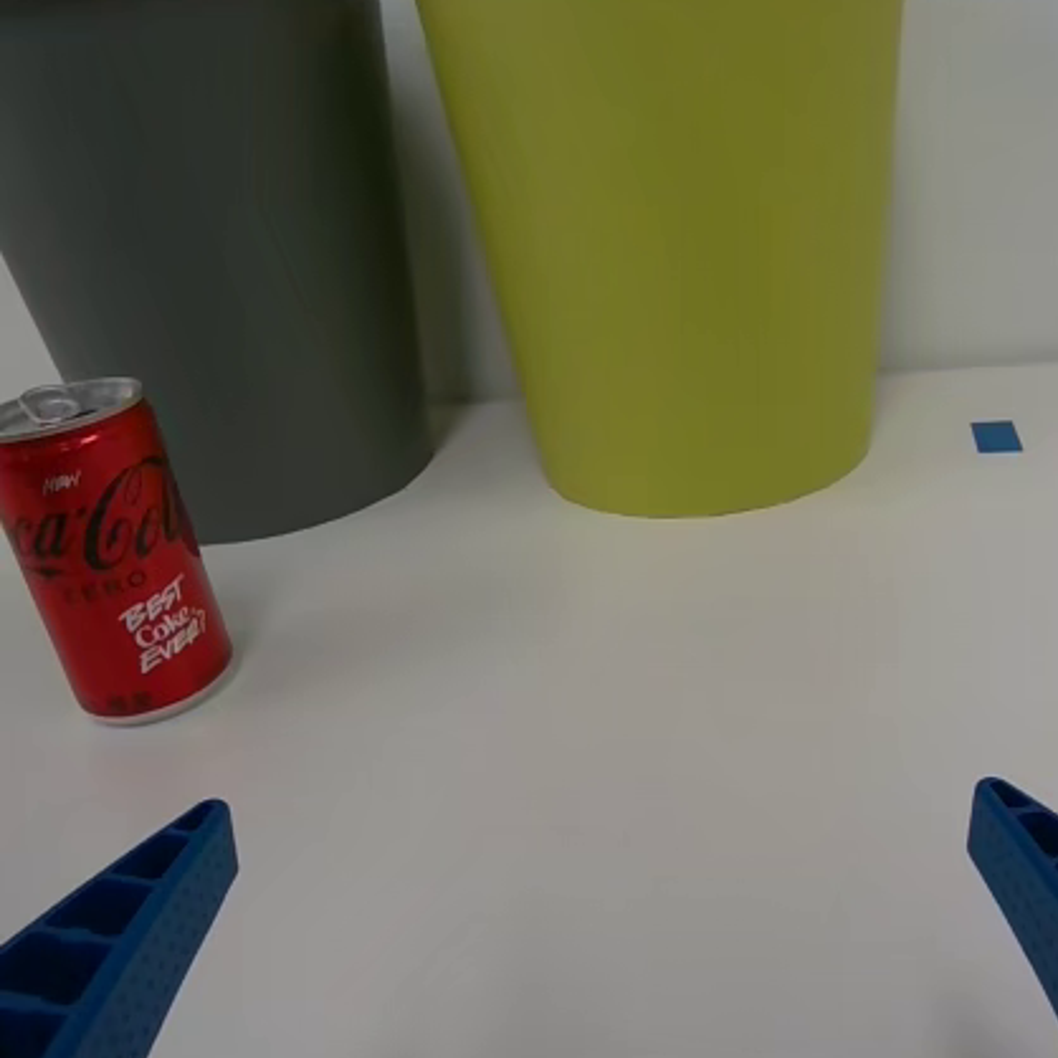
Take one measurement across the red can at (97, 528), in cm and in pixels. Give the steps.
Physical size ≈ 10.9 cm
Opposite edges: (49, 388), (160, 711)
Size in the image = sqrt((160 - 49)^2 + (711 - 388)^2) = 342 px
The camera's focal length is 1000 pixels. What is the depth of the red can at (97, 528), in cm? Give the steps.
Distance from the camera = focal length * physical size / size in the image = 1000 * 10.9 / 342 = 31.9 cm
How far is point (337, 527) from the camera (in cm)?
45.7
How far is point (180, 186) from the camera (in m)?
0.379
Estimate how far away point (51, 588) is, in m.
0.301
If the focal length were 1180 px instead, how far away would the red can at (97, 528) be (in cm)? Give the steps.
Distance from the camera = focal length * physical size / size in the image = 1180 * 10.9 / 342 = 37.6 cm
